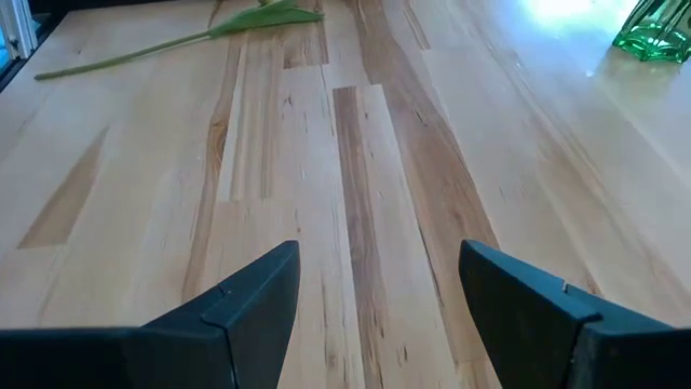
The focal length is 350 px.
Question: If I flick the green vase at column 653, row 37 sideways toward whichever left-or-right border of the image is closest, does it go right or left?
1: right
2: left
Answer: 1

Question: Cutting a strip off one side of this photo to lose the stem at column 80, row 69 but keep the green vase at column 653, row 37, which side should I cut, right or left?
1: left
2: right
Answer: 1

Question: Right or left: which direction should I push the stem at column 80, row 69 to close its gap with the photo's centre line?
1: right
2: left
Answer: 1

